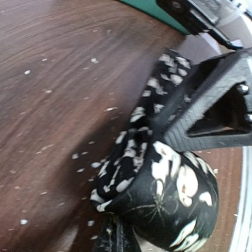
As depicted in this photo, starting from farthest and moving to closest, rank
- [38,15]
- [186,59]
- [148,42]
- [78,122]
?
[186,59] > [148,42] > [38,15] > [78,122]

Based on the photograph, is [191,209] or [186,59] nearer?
[191,209]

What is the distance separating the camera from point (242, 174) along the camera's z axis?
0.217 meters

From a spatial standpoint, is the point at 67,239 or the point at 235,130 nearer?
the point at 67,239

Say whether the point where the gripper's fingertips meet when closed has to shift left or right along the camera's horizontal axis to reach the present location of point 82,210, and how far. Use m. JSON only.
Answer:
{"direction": "left", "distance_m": 0.022}

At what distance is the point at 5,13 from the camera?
13.5 centimetres

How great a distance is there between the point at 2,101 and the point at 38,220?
0.083m

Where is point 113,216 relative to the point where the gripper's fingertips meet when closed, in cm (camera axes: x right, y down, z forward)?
(-0.1, -0.7, -0.7)

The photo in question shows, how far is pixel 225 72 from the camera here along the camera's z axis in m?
0.094

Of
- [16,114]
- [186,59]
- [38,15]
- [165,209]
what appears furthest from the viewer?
[186,59]

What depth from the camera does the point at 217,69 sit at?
0.347 ft

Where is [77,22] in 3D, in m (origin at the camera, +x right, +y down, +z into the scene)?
(-0.056, -0.124, 0.180)

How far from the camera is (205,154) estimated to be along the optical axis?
7.33 inches

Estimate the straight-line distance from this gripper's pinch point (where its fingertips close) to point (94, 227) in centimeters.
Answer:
1.9

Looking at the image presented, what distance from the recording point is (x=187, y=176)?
9.4 cm

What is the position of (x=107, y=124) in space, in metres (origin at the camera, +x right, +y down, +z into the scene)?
(-0.015, -0.001, 0.138)

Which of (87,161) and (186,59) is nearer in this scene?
(87,161)

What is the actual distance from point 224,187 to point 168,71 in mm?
159

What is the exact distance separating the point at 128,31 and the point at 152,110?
13.7 centimetres

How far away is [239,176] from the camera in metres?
0.210

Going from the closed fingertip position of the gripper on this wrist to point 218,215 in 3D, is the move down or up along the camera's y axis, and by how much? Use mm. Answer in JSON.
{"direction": "down", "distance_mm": 40}

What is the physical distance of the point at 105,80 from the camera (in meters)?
0.159

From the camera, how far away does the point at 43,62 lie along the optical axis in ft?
0.437

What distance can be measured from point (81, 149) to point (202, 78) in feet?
0.380

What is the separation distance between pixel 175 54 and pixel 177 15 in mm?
138

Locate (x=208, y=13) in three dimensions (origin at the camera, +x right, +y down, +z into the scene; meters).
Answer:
(0.061, -0.081, 0.101)
